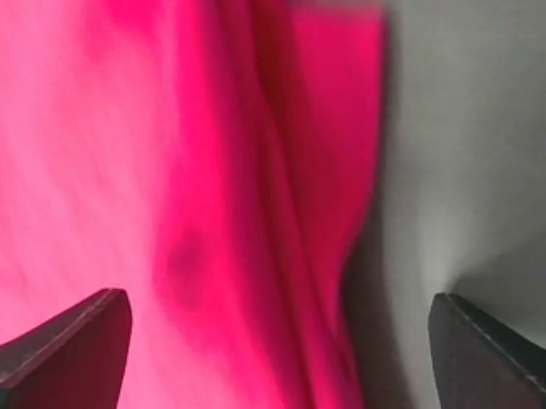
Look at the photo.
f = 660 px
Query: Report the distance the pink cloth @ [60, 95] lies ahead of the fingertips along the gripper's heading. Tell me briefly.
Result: 5.1 centimetres forward.
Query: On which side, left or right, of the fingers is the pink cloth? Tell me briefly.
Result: Left, that's it.
